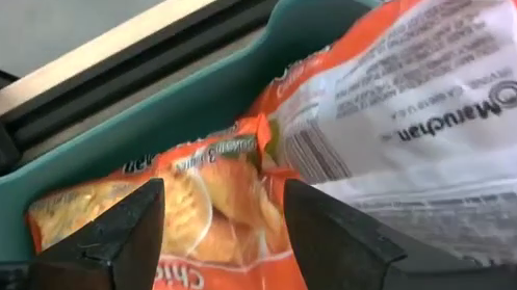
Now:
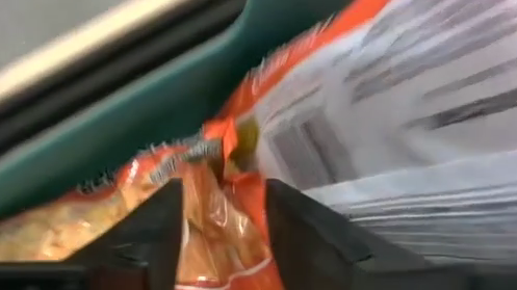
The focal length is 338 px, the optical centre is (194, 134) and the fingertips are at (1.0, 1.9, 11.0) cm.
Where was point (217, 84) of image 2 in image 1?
[246, 85]
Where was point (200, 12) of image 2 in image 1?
[235, 11]
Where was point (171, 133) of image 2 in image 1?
[204, 126]
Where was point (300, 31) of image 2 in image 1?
[315, 50]
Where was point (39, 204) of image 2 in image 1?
[91, 179]
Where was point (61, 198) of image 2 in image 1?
[110, 175]
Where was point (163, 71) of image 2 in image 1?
[194, 72]
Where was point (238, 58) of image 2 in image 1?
[266, 62]
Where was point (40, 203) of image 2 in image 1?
[89, 179]
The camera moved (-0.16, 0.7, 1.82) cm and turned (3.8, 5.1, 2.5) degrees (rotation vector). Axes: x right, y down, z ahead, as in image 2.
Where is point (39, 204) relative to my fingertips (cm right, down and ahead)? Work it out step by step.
In image 1: (91, 179)
Lens distortion: small, but the parallax is too slight for a reliable depth
Estimated depth ≈ 14.4 cm
Right of the camera = (x - centre x) × depth / focal length = (39 - 194) × 14.4 / 338 = -6.6 cm
Down from the camera = (y - centre y) × depth / focal length = (204 - 134) × 14.4 / 338 = 3.0 cm
From the fingertips = (right, down, depth) - fingertips = (-6.6, 3.0, 14.4) - (1.0, 1.9, 11.0) = (-7.6, 1.1, 3.4) cm
Would the fingertips close on that exact spot? no
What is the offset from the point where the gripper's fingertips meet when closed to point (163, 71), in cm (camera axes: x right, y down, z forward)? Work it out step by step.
In image 1: (194, 72)
Lens distortion: small
With the camera's turn undone = (194, 72) rotated by (-3.8, -5.1, -2.5) degrees = (162, 95)
Disparity in y = 95 - 71 = 24 px
Pixels from centre = 95 - 134 = -39 px
Depth = (focal length × move down - pixels from centre × move ahead) / disparity = (338 × 0.7 - (-39) × 1.82) / 24 = (236.6 - (-70.98)) / 24 = 307.58 / 24 = 12.8 cm
Right of the camera = (x - centre x) × depth / focal length = (163 - 194) × 12.8 / 338 = -1.2 cm
Down from the camera = (y - centre y) × depth / focal length = (71 - 134) × 12.8 / 338 = -2.4 cm
From the fingertips = (right, down, depth) - fingertips = (-1.2, -2.4, 12.8) - (1.0, 1.9, 11.0) = (-2.2, -4.3, 1.8) cm
Would the fingertips close on that exact spot? no
